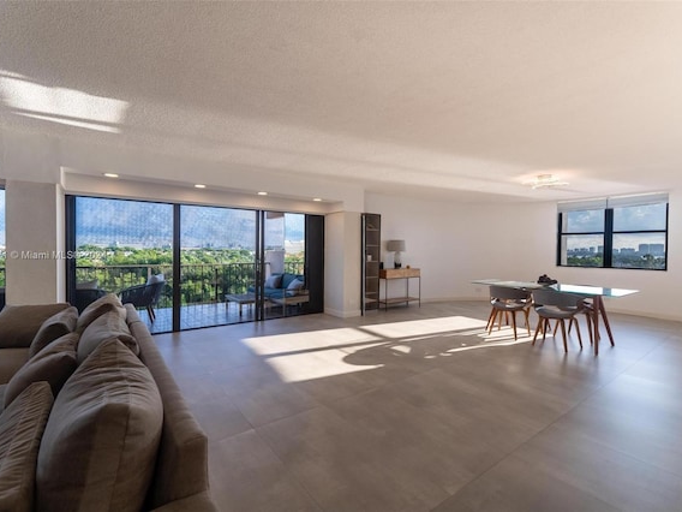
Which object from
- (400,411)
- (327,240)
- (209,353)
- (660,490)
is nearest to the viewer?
(660,490)

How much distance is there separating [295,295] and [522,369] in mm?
3908

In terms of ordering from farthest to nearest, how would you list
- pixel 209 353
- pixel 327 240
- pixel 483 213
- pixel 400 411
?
pixel 483 213 > pixel 327 240 > pixel 209 353 > pixel 400 411

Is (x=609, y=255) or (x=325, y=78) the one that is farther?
(x=609, y=255)

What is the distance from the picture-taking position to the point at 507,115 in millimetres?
2916

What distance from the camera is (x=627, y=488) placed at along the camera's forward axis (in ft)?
6.07

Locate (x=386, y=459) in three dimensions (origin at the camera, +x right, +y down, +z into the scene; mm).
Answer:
(280, 1277, 2075)

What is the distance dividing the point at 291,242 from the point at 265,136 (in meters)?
2.89

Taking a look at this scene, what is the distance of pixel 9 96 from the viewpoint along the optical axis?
8.58 ft

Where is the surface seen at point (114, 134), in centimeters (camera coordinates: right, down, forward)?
(-236, -127, 342)

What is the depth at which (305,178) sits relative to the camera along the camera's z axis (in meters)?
5.40

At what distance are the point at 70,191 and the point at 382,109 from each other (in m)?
4.01

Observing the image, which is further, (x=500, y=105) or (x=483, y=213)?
(x=483, y=213)

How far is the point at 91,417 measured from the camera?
890mm

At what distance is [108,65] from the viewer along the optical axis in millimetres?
2146

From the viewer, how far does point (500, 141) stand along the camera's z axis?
358cm

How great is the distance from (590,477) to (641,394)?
5.46 feet

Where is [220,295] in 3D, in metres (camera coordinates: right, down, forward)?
(-2.01, 0.65, 5.46)

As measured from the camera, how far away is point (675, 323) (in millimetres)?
5811

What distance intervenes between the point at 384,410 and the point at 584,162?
4162 millimetres

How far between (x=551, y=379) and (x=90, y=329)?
3.97 metres

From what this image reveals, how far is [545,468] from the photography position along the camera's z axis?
2008 mm

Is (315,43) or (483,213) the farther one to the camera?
(483,213)
